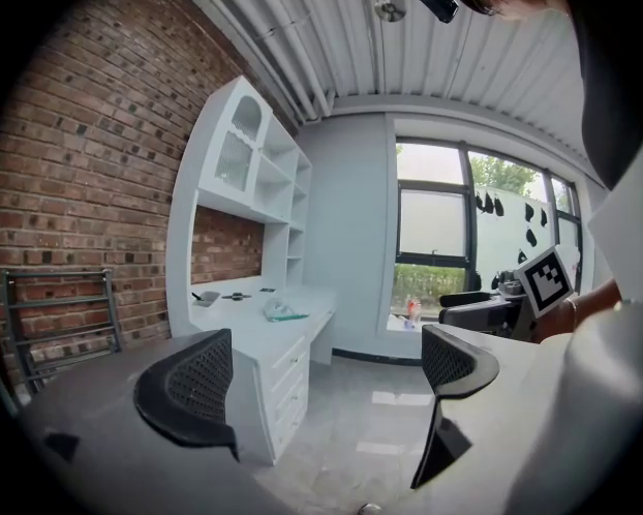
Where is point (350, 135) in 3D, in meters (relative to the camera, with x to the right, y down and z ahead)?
(0.317, -1.344, 1.448)

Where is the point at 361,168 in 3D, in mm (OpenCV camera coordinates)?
(397, -902, 1417)

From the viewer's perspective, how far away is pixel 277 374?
473mm

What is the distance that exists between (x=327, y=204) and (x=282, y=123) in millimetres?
1027

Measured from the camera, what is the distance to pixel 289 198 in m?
1.13

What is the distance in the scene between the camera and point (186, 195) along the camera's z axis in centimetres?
49.9

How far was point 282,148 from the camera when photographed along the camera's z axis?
111.4 cm

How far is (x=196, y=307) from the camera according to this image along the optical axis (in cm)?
51.0

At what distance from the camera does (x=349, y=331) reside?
4.755 feet

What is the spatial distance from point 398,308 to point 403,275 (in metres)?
0.38

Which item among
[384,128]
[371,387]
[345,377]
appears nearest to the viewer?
[371,387]

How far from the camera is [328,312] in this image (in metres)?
1.05

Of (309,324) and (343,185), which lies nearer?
(309,324)

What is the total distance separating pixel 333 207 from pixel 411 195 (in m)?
0.93

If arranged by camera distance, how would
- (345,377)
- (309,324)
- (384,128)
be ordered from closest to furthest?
(309,324), (345,377), (384,128)

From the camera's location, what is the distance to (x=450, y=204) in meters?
1.42

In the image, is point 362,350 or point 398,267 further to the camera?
point 398,267

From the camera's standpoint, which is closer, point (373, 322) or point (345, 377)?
point (345, 377)

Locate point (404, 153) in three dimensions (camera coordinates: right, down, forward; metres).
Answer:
(1.007, -1.269, 1.551)

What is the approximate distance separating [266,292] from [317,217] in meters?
0.87

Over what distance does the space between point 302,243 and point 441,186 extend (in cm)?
167.6

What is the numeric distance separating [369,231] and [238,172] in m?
1.14

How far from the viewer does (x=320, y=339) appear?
4.540 ft
